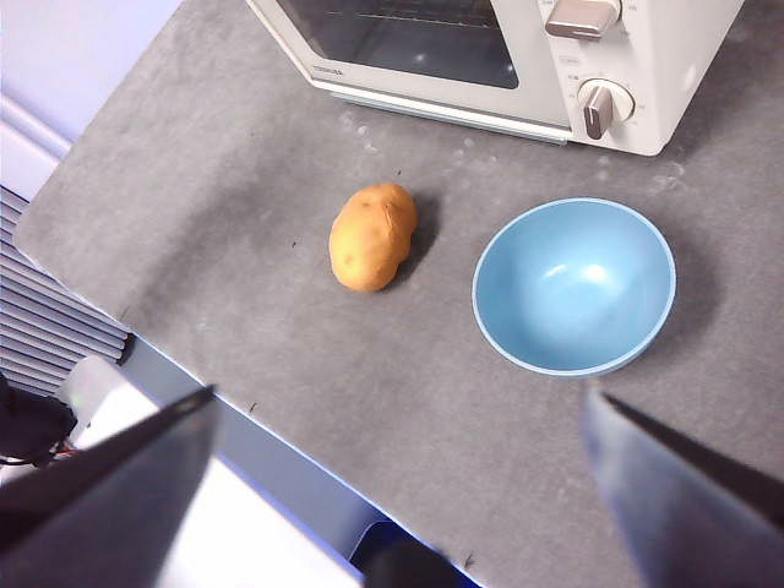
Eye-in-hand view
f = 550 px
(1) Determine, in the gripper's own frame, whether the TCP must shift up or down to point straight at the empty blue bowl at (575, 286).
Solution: Down.
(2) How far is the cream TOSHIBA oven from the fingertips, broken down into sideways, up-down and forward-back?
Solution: 0.083 m to the right; 0.085 m up; 0.281 m forward.
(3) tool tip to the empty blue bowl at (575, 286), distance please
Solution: 0.289 m.
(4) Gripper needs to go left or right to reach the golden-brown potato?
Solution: Left.
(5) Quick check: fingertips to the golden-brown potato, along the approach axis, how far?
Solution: 0.302 m.
